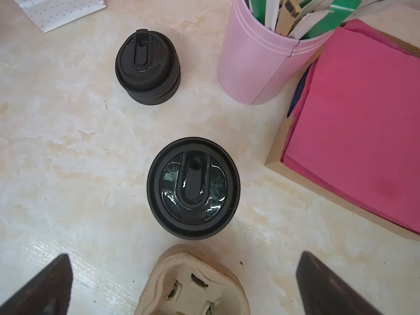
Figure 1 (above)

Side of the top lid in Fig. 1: left.
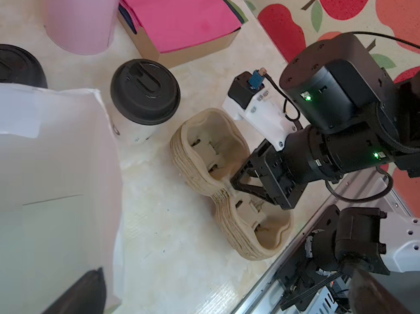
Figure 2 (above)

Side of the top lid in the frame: left.
